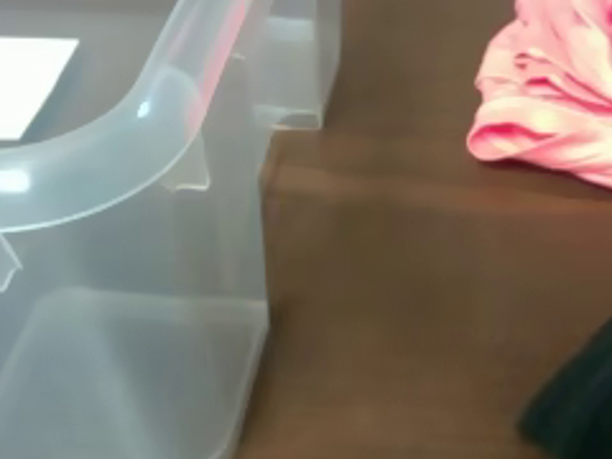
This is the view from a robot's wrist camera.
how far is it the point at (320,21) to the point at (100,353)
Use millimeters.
194
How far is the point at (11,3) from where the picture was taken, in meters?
0.433
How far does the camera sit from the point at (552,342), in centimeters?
26.3
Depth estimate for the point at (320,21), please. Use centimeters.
33.6
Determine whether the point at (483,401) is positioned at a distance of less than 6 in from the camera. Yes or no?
No
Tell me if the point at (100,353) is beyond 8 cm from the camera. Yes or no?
Yes
